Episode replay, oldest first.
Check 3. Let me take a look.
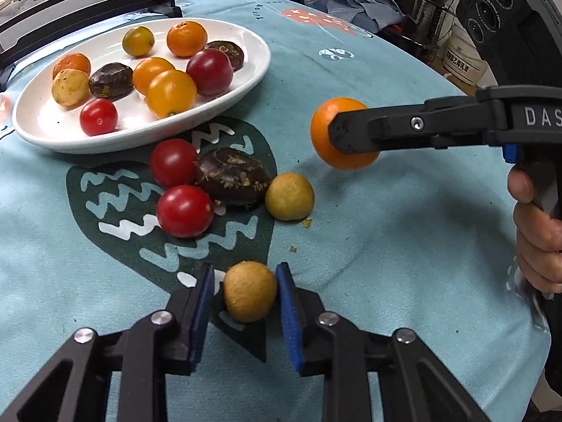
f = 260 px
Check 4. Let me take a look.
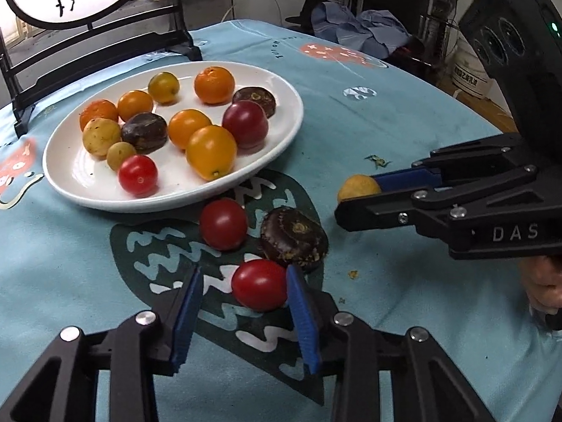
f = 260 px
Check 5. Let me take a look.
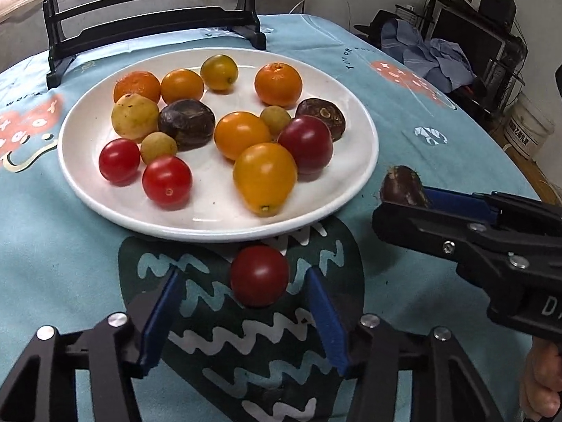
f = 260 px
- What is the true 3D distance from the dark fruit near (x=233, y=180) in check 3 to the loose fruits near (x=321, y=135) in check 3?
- ~50 millimeters
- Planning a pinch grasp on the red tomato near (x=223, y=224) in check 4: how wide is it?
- About 29 millimeters.
